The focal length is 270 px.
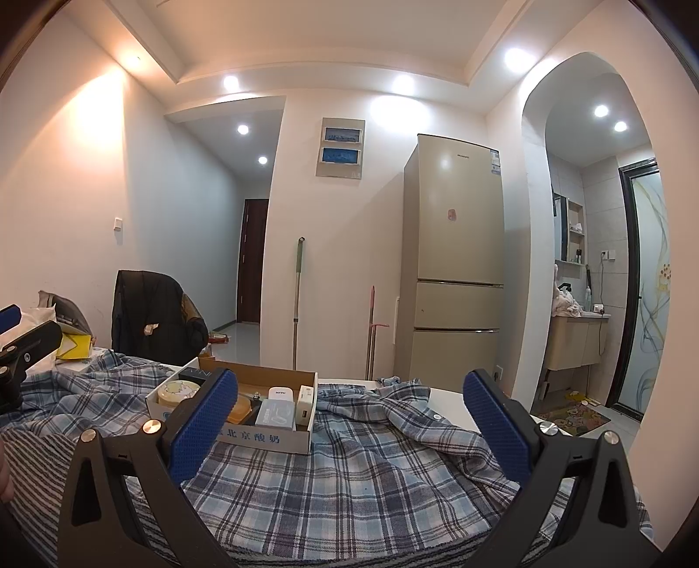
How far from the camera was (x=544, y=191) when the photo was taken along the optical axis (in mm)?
1368

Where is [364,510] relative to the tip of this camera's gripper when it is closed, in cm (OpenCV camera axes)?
(1.5, 17.9, 7.0)

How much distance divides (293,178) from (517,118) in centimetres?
171.4

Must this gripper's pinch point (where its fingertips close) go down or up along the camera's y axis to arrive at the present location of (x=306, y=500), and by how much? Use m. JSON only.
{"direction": "down", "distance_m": 0.174}

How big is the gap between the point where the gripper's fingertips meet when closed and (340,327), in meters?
1.695

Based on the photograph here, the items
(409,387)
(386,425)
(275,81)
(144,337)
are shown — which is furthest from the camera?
(275,81)

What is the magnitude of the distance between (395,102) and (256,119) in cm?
138.8

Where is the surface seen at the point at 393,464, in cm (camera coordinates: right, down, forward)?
(5.6, 21.4, 28.1)

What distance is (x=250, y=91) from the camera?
170.4 cm

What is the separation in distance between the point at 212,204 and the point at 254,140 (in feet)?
3.603

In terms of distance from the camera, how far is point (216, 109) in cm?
182.6

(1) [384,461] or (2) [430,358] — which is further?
(2) [430,358]

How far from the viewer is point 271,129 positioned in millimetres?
2435

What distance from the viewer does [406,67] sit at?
1.415m

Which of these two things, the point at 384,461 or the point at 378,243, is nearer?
the point at 384,461

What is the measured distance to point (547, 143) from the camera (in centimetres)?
174.0

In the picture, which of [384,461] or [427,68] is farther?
[427,68]

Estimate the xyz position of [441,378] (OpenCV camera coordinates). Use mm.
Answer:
(506, 472, 1357)

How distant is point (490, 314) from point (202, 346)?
1.683 metres

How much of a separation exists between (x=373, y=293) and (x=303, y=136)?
1.279 meters

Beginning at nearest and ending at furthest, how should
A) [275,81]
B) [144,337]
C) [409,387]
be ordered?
[409,387] → [144,337] → [275,81]

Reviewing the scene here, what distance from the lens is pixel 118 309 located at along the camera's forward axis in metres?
1.156

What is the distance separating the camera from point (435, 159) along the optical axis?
1.285 meters

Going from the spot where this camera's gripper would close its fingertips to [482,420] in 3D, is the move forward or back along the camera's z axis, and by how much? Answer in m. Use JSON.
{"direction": "back", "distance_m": 0.042}

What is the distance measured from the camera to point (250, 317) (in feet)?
14.559

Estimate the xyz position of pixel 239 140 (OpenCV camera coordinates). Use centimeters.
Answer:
(-129.9, -180.0, 264.0)

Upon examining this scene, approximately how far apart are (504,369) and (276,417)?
69.38 inches
